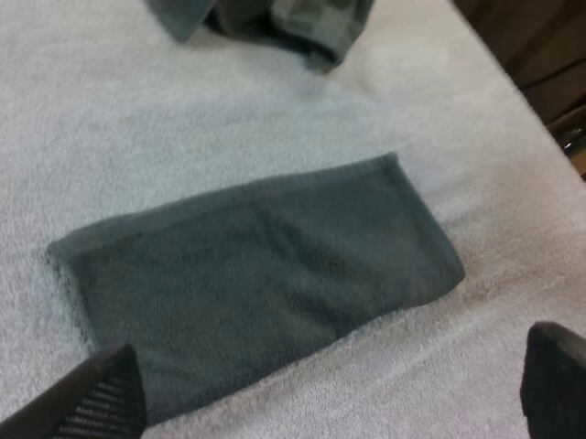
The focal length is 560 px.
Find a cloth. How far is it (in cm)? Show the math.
Position in the image: (229, 283)
Edges: (224, 190), (301, 357)
Apparent size = sqrt((301 - 224)**2 + (357 - 190)**2) = 184 px
Real size ~ 13.1 cm
Distance = focal length * real size / apparent size = 560 * 13.1 / 184 = 39.9 cm
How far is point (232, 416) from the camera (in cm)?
33.5
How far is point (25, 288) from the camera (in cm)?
31.6
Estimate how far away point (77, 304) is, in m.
0.324
